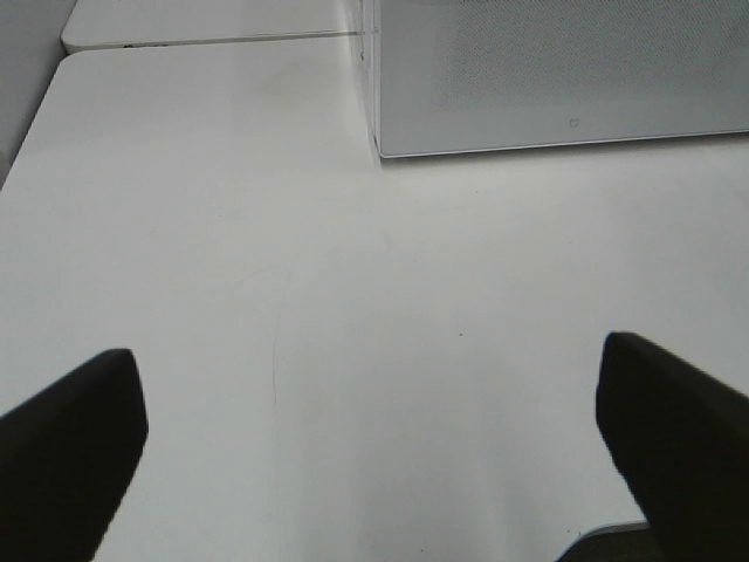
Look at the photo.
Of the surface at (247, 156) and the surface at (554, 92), the surface at (247, 156) is lower.
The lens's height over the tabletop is 35.3 centimeters.
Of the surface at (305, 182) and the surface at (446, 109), the surface at (446, 109) is higher.
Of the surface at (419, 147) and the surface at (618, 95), the surface at (419, 147) is lower.
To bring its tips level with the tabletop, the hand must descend 24.1 centimeters.
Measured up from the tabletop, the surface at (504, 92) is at 7.3 centimeters.
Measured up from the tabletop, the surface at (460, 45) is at 11.8 centimeters.
